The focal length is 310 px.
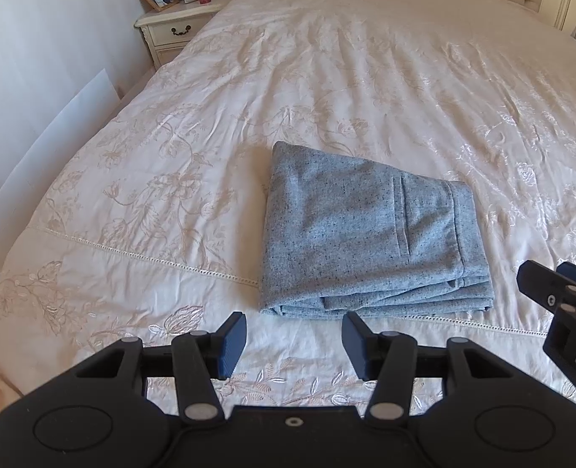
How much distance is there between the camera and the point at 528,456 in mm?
34

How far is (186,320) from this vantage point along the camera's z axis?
28.9 centimetres

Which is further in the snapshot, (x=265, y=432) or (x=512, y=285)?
(x=512, y=285)

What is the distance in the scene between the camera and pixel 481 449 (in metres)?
0.04

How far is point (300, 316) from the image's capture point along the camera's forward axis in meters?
0.28

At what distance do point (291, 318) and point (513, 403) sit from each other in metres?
0.24

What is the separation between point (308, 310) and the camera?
280mm

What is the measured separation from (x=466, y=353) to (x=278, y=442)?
2.52 inches

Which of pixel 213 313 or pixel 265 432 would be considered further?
pixel 213 313

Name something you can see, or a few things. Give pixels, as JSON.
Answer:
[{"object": "bedspread", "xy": [377, 76]}]

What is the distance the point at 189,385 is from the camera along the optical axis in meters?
0.07

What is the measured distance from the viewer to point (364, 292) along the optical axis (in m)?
0.28

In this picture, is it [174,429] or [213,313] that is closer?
[174,429]

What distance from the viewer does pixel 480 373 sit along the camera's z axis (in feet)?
0.24

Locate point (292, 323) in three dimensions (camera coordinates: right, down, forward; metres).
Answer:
(0.004, 0.082, 0.281)

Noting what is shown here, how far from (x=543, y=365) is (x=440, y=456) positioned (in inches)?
12.77

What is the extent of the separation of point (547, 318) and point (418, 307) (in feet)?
0.56

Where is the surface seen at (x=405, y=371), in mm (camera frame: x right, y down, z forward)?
(31, 36, 73)
